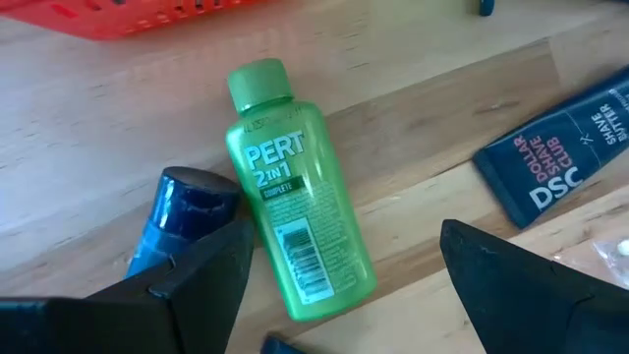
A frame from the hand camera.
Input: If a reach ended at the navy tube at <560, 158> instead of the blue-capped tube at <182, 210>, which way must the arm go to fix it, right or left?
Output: left
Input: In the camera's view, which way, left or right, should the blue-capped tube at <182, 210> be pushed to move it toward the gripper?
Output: right
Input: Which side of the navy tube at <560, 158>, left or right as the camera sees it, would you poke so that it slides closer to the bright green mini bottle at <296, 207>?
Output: right
